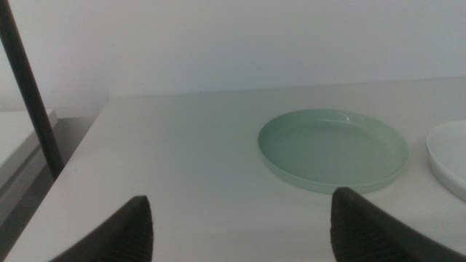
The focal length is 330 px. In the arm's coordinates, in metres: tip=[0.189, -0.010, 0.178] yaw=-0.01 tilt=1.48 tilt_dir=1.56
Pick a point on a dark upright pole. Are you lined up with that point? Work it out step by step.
Dark upright pole: at (30, 94)
Going straight down, the gripper lands: below the image
Error right in the image ≈ -0.233 m
Error up in the image ≈ 0.261 m
Image right, in the arm's axes = (cos(yaw), sin(yaw)) = (cos(-0.01), sin(-0.01)) = (1.000, -0.010)
Image up, in the arm's axes = (-sin(yaw), cos(yaw)) = (0.010, 1.000)
Move = error right × image right + error up × image up = -0.233 × (1.000, -0.010) + 0.261 × (0.010, 1.000) = (-0.230, 0.263) m
Target = tip + move = (0.189, -0.010) + (-0.230, 0.263) = (-0.041, 0.253) m
Distance to move = √((-0.230)² + 0.263²) = 0.349 m
Lined up (within 0.02 m)? 0.349 ≥ 0.02, so no
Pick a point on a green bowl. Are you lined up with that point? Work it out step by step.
Green bowl: at (333, 148)
Going straight down, the gripper lands: below the image
Error right in the image ≈ 0.125 m
Error up in the image ≈ 0.283 m
Image right, in the arm's axes = (cos(yaw), sin(yaw)) = (cos(-0.01), sin(-0.01)) = (1.000, -0.010)
Image up, in the arm's axes = (-sin(yaw), cos(yaw)) = (0.010, 1.000)
Move = error right × image right + error up × image up = 0.125 × (1.000, -0.010) + 0.283 × (0.010, 1.000) = (0.128, 0.282) m
Target = tip + move = (0.189, -0.010) + (0.128, 0.282) = (0.317, 0.272) m
Distance to move = √(0.128² + 0.282²) = 0.310 m
Lined up (within 0.02 m)? 0.310 ≥ 0.02, so no
